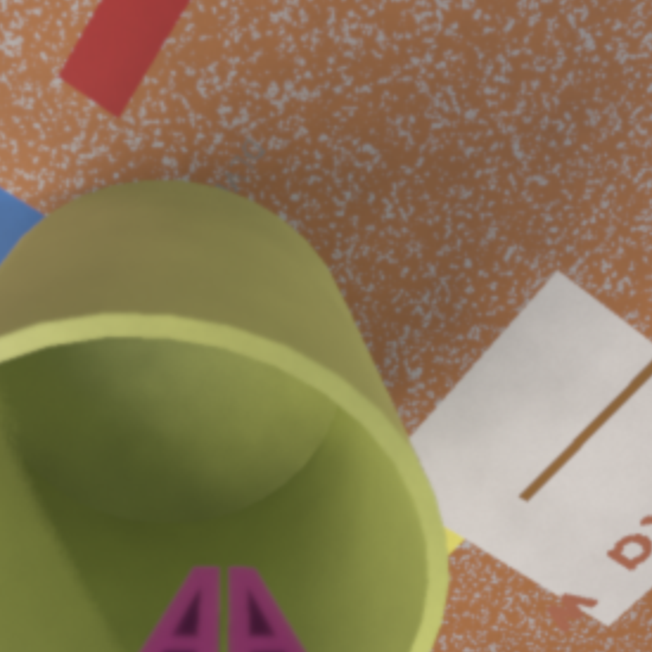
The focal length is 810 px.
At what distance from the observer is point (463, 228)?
190 mm

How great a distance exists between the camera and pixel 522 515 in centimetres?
22.2

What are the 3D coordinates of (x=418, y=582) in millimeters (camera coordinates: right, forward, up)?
(14, 125, -40)

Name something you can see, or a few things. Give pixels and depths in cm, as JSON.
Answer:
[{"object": "mug", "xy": [131, 484], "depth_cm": 19.8}]

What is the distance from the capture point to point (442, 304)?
196 millimetres

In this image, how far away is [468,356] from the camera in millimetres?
202

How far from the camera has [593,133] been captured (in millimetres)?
187

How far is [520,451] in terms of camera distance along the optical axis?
214 mm

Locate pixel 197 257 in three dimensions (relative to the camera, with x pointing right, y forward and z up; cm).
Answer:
(-2.0, 12.5, 1.1)

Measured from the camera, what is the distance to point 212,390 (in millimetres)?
191

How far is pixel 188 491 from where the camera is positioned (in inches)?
7.90
